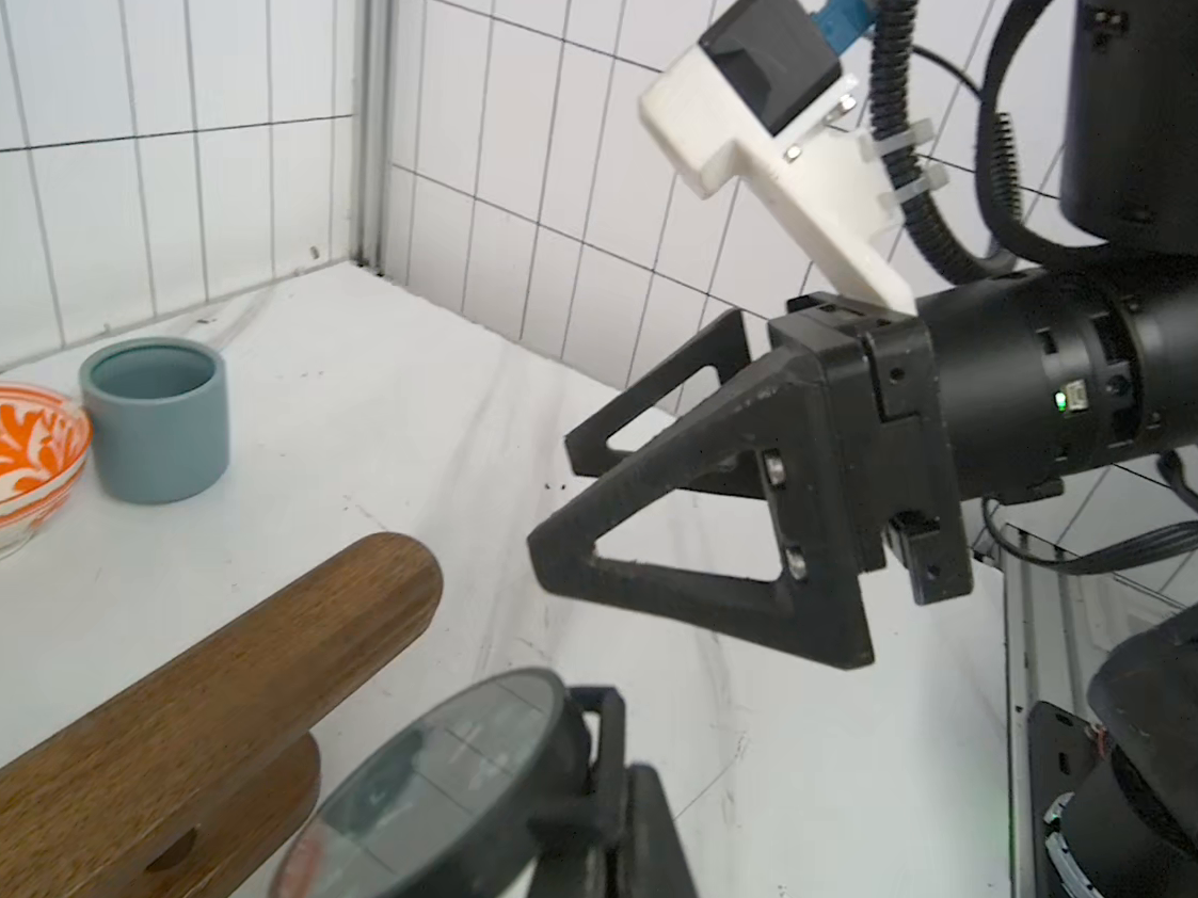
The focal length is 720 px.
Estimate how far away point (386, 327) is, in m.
0.661
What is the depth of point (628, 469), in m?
0.173
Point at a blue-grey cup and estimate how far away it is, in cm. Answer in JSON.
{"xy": [141, 407], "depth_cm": 40.9}
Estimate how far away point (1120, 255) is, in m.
0.190
